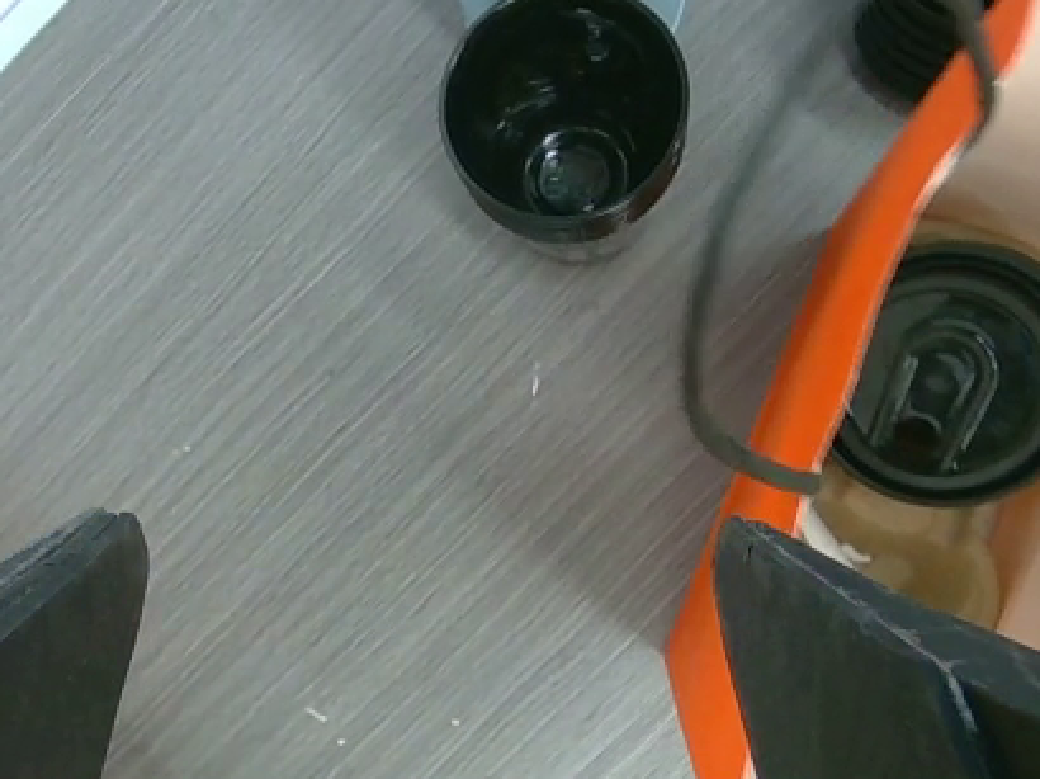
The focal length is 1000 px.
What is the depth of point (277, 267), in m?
0.499
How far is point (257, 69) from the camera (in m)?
0.511
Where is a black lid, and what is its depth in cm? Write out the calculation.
Position in the image: (972, 394)
Endpoints: (933, 504), (1021, 255)
Apparent span = sqrt((1021 - 933)^2 + (504 - 255)^2) = 264 px
Actual span: about 8.3 cm
Depth = focal length * actual span / apparent span = 1000 * 8.3 / 264 = 31.4 cm
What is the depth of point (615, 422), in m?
0.462
